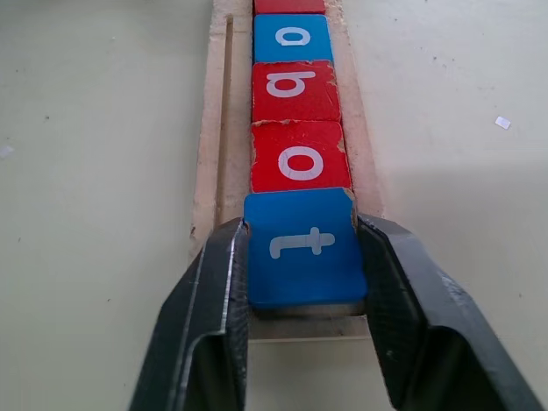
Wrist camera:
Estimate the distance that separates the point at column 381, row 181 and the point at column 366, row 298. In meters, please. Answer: 0.05 m.
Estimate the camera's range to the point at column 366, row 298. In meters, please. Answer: 0.09 m.
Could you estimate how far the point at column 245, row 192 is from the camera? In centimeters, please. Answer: 12 cm.
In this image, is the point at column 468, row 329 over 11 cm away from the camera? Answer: No.
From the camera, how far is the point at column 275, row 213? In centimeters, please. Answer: 10 cm.
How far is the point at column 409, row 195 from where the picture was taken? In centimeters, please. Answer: 12 cm.
